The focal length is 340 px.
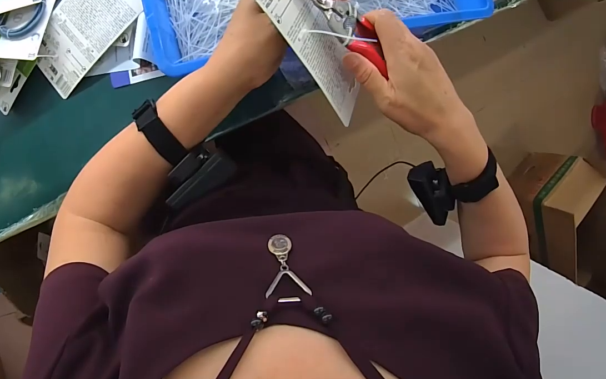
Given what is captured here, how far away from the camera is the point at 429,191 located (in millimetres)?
348

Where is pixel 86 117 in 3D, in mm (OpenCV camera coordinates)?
(-281, -92, 374)

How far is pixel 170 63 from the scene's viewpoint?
321 mm

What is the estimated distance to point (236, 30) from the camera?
0.254 m

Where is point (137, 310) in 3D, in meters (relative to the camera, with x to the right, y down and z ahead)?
(-0.096, 0.077, 0.181)

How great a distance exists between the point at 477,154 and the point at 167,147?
11.49 inches

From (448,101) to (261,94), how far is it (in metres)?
0.222

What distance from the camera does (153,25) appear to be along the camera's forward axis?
304mm

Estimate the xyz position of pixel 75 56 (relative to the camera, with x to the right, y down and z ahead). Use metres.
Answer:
(-0.283, -0.168, 0.339)

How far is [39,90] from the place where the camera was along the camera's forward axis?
1.161ft

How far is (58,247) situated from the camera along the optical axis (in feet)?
0.860

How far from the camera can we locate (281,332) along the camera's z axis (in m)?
0.204

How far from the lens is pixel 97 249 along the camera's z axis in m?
0.271

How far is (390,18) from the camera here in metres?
0.274
